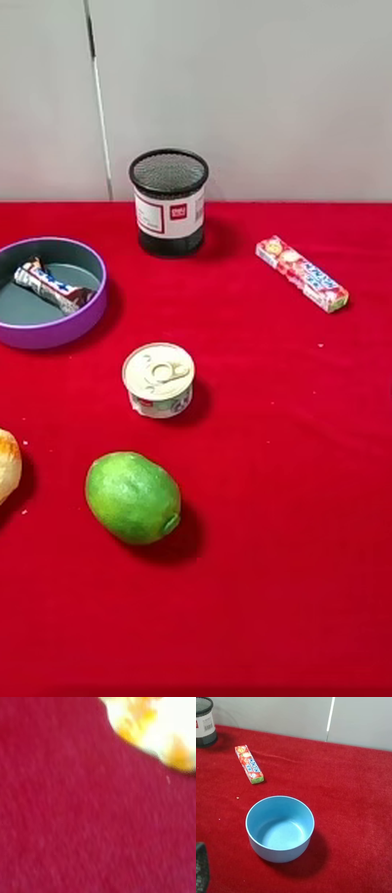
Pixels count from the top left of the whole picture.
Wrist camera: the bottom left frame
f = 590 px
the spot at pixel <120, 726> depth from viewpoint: 13.0 inches.
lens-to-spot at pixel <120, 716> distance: 13.0 inches.
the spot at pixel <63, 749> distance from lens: 13.2 inches.
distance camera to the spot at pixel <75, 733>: 13.3 inches.
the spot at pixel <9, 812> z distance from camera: 12.9 inches.
